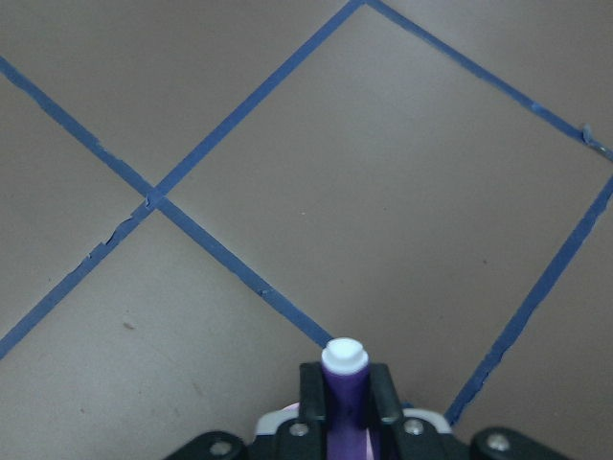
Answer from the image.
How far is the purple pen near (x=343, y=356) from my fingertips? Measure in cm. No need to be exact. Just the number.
3
